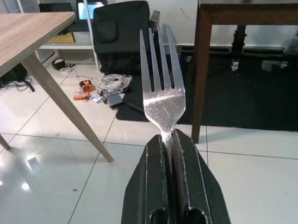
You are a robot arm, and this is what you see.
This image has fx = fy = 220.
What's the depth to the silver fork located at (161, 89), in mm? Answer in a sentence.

Seen from the camera, the silver fork located at (161, 89) lies at a depth of 129 mm.

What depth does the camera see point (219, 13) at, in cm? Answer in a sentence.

Measured from the camera, point (219, 13) is 70 cm away.

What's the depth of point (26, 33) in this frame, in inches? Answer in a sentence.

From where the picture was taken, point (26, 33) is about 22 in away.

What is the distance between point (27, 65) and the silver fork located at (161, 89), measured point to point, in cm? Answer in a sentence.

A straight line from point (27, 65) to the silver fork located at (161, 89) would be 61 cm long.

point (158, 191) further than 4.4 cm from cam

Yes.

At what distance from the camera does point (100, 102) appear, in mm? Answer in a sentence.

Point (100, 102) is at a depth of 1443 mm.

